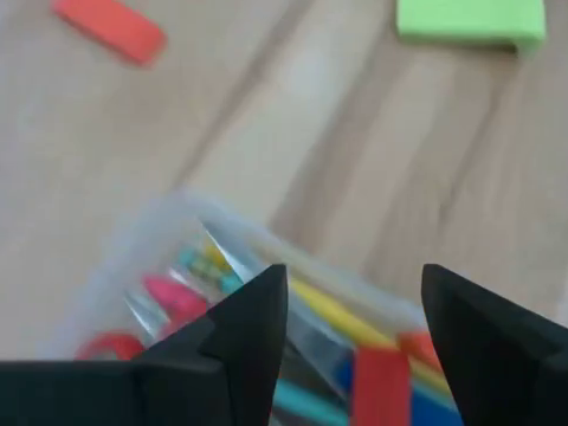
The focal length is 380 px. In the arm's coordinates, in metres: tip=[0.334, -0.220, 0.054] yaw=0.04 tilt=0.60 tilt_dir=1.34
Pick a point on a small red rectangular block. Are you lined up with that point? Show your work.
Small red rectangular block: pixel (381, 408)
Where the gripper would land if it went straight down: (322, 290)
Error right in the image ≈ 0.016 m
Error up in the image ≈ -0.042 m
Image right, in the arm's axes = (cos(yaw), sin(yaw)) = (cos(0.04), sin(0.04)) = (0.999, 0.040)
Image up, in the arm's axes = (-sin(yaw), cos(yaw)) = (-0.040, 0.999)
Move = error right × image right + error up × image up = 0.016 × (0.999, 0.040) + (-0.042) × (-0.040, 0.999) = (0.018, -0.041) m
Target = tip + move = (0.334, -0.220) + (0.018, -0.041) = (0.352, -0.261) m
Length of the move = √(0.018² + (-0.041)²) = 0.045 m
Lined up (within 0.02 m)? 0.045 ≥ 0.02, so no
